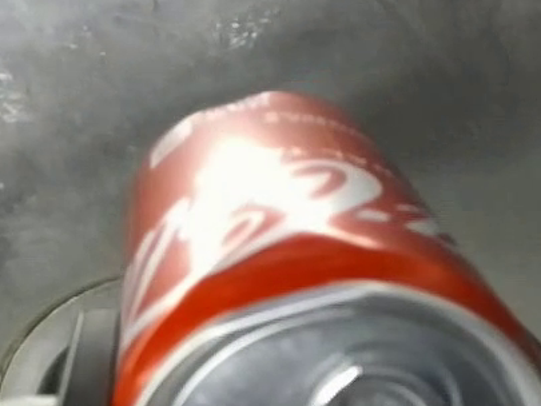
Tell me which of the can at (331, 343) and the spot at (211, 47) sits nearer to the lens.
The can at (331, 343) is closer.
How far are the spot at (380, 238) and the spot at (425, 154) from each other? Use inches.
I'd say 5.6 inches.
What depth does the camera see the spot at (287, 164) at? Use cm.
15.5 centimetres.
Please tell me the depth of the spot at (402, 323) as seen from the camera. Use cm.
The camera is 12.8 centimetres from the spot at (402, 323).
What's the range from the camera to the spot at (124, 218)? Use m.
0.271 metres or so.
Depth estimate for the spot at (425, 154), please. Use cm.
About 27.1 centimetres.
